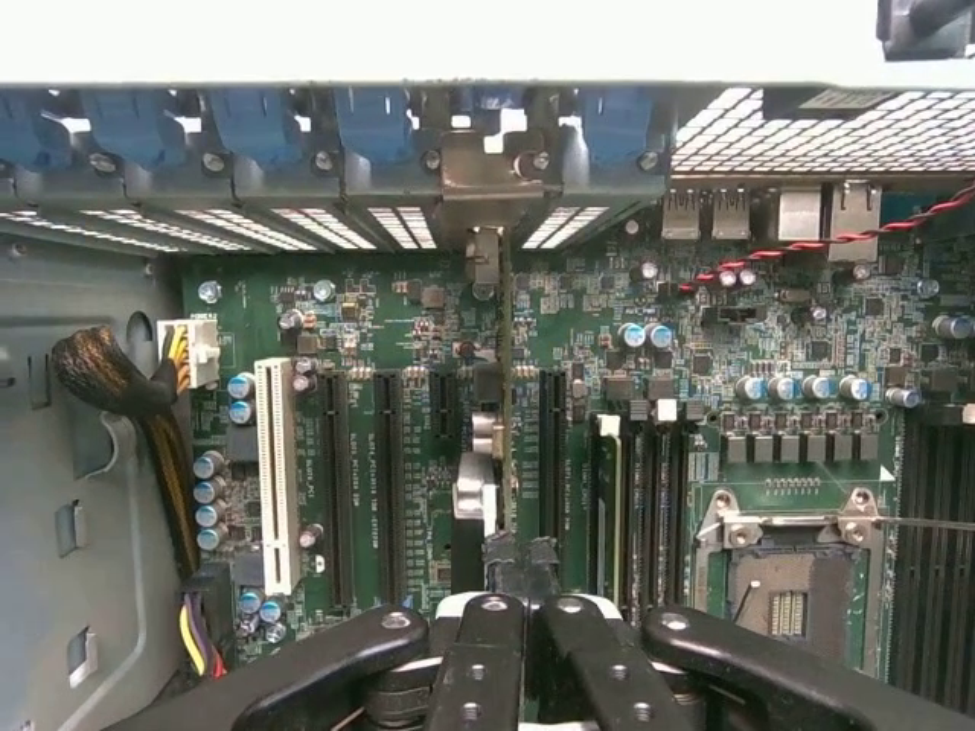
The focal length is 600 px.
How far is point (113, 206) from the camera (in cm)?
12.0
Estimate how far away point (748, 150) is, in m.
0.16
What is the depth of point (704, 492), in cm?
23.1
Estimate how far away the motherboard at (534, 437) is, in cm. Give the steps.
Physical size ≈ 27.3 cm
Edges: (191, 429), (903, 446)
Size in the image = √((903 − 191)² + (446 − 429)²) = 712 px
Depth = focal length × physical size ÷ size in the image = 600 × 27.3 ÷ 712 = 23.0 cm
